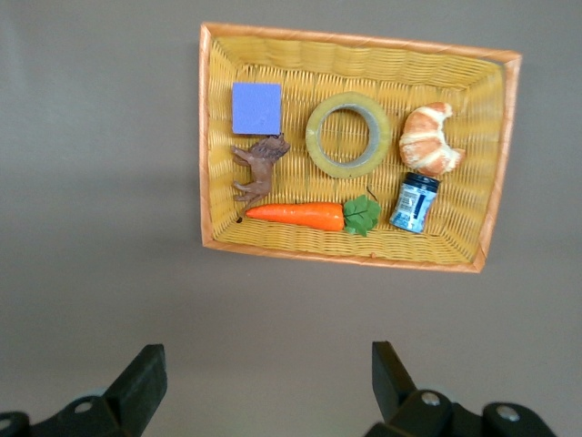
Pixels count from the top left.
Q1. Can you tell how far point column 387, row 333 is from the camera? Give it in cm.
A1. It's roughly 56.7 centimeters from the lens.

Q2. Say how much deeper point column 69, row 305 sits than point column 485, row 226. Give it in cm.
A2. That's about 9.1 centimeters.

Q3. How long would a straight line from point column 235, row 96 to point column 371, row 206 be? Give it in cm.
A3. Straight line: 22.7 centimeters.

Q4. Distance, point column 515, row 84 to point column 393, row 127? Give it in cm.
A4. 15.2 centimeters or so.

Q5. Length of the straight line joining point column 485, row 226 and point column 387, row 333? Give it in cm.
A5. Looks like 22.5 centimeters.

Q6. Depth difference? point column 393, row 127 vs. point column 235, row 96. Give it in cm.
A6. The gap is 7.1 centimeters.

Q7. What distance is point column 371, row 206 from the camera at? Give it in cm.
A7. The camera is 48.2 centimeters from point column 371, row 206.

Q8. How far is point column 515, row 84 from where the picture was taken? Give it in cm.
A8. Somewhere near 42.6 centimeters.

